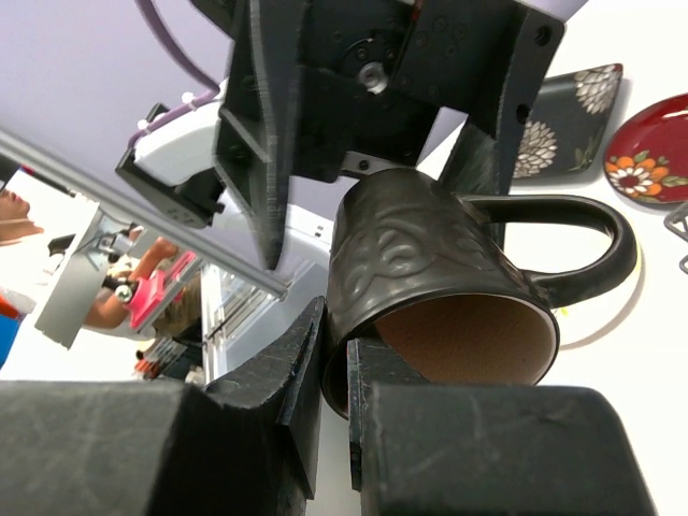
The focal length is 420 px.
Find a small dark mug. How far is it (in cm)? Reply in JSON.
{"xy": [421, 278], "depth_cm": 10.4}
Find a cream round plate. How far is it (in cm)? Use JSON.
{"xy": [548, 247], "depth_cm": 55.1}
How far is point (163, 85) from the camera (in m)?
0.652
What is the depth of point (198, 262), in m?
1.300
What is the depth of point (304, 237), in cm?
53.1
